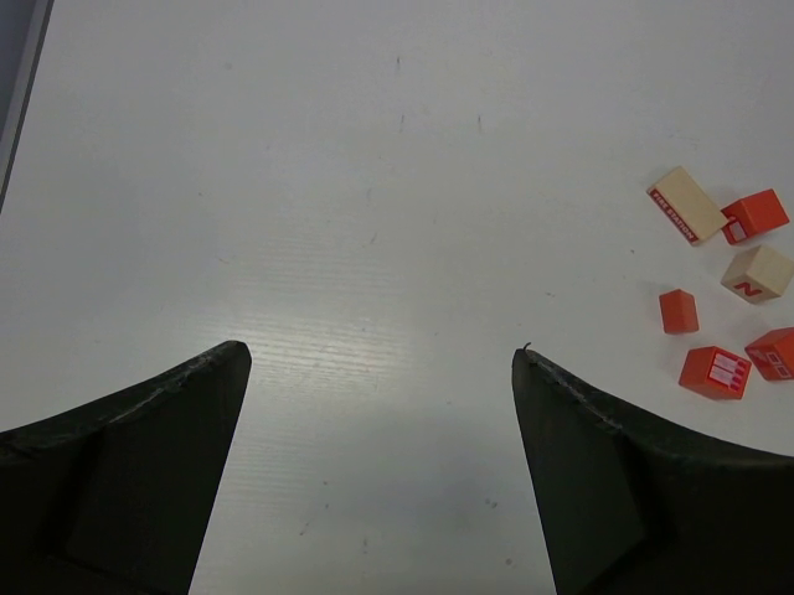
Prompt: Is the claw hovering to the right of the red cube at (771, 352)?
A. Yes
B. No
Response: B.

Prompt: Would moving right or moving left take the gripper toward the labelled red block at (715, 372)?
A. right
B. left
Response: A.

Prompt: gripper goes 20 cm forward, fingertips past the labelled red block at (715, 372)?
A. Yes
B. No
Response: A.

